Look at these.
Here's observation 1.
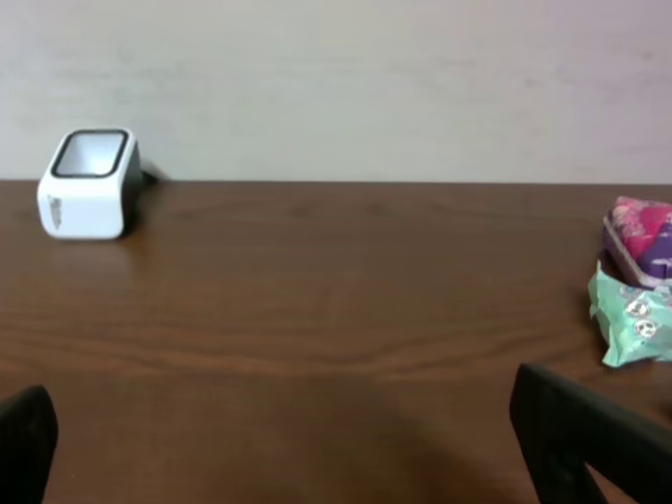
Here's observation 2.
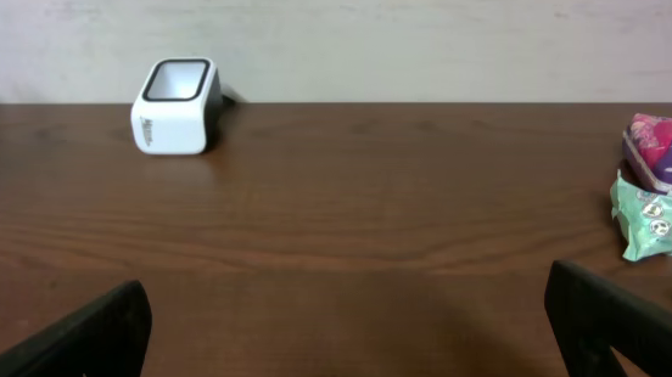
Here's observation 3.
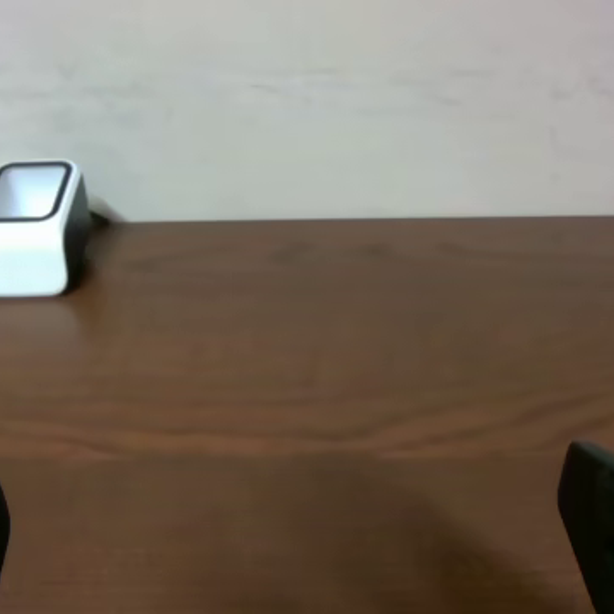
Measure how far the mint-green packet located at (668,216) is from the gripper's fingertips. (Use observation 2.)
approx 34.7 centimeters
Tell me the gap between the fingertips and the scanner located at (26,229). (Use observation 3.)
Approximately 41.8 centimeters.
